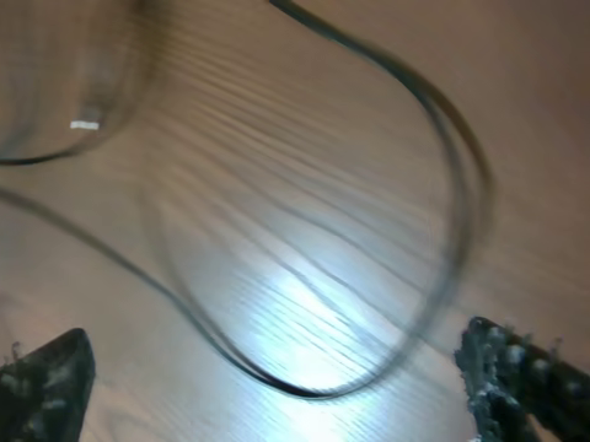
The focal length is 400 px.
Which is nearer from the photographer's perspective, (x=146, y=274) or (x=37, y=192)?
(x=146, y=274)

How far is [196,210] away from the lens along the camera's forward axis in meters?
0.286

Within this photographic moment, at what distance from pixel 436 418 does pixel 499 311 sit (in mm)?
73

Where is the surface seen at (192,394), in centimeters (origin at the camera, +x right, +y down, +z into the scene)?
(-8.3, 14.0, 31.6)

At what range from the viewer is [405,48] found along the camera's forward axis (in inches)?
8.24

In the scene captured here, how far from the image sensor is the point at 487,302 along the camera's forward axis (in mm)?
210

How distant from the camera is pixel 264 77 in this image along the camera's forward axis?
24.7 cm

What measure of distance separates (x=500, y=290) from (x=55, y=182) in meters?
0.365

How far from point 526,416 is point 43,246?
0.420m

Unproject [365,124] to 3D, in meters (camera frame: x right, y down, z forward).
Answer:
(0.039, -0.053, 0.224)

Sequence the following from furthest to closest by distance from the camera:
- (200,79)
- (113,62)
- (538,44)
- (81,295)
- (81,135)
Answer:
(81,295)
(81,135)
(113,62)
(200,79)
(538,44)

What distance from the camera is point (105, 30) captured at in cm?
30.1

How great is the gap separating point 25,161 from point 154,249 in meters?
0.186

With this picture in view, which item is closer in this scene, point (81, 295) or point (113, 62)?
point (113, 62)

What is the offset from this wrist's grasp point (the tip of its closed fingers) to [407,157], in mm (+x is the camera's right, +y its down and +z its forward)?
(67, -68, 122)

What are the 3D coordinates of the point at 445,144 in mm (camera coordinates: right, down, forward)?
(76, -39, 208)

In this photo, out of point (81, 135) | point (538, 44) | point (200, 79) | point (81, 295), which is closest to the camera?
point (538, 44)

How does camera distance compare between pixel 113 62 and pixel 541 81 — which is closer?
pixel 541 81

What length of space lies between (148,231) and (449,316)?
0.224 m

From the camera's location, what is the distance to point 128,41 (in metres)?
0.291

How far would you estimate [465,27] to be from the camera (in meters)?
0.196

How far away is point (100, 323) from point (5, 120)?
22.7 centimetres

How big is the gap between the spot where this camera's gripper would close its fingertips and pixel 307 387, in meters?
0.188

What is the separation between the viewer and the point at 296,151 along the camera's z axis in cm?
24.5

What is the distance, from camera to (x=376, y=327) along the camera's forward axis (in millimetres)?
238

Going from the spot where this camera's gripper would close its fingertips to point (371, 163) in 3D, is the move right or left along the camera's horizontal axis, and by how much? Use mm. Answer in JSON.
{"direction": "right", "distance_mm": 50}

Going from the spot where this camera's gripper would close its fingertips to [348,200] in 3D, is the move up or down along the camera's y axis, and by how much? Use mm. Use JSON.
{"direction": "up", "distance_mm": 46}
